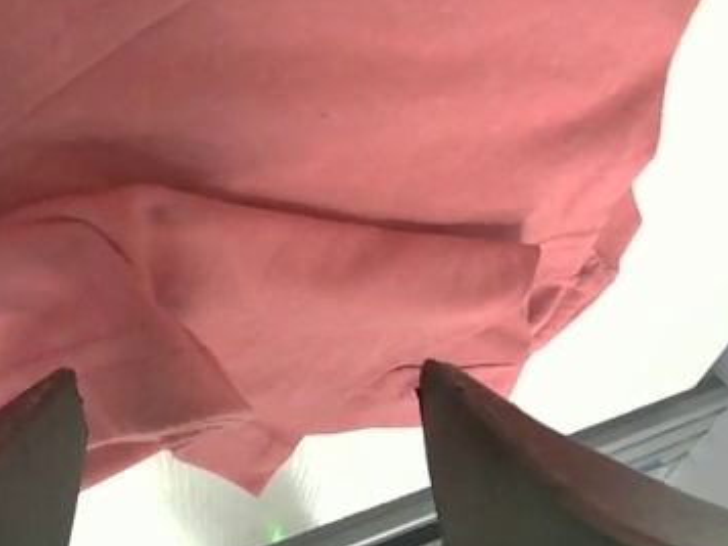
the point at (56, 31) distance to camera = 147 mm.
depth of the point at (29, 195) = 168 mm.
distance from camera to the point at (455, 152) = 225 mm.
